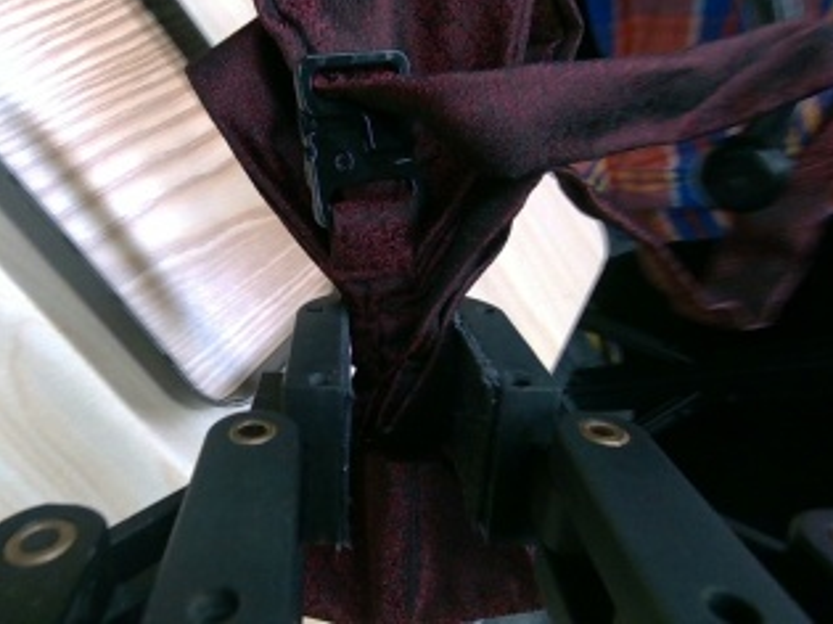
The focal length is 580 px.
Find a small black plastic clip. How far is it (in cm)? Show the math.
Position in the image: (355, 128)
Opposite edges: (302, 143), (404, 134)
Apparent span = sqrt((404 - 302)^2 + (143 - 134)^2) = 102 px
Real span: about 1.7 cm
Depth = focal length * real span / apparent span = 580 * 1.7 / 102 = 9.7 cm
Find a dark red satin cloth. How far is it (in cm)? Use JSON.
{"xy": [408, 189], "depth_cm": 9.5}
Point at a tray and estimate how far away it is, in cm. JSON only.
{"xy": [91, 189], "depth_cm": 21.0}
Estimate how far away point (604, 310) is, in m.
1.403
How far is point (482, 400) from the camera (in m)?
0.079
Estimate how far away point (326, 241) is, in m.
0.103
